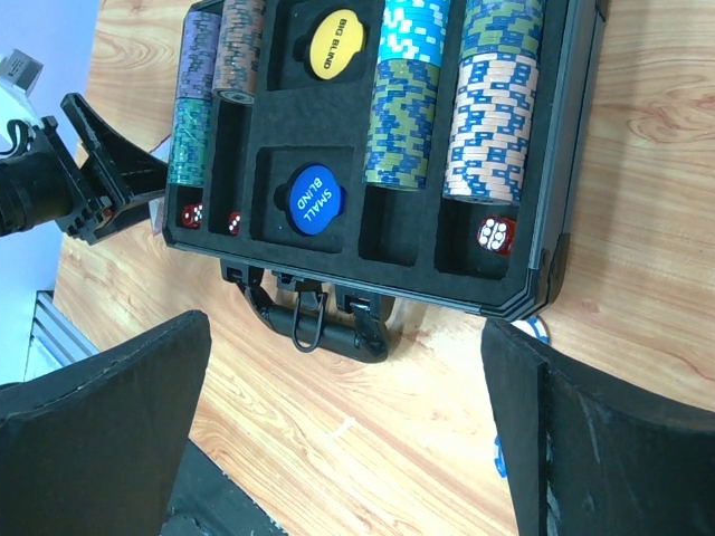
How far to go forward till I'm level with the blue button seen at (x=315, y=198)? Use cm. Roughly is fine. 17
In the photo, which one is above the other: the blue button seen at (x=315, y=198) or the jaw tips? The blue button seen at (x=315, y=198)
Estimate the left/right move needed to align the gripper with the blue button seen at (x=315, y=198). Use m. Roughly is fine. left 0.03
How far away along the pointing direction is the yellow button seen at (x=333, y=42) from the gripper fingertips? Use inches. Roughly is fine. 10
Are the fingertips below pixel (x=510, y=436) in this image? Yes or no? No
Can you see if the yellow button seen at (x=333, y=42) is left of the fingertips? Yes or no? Yes
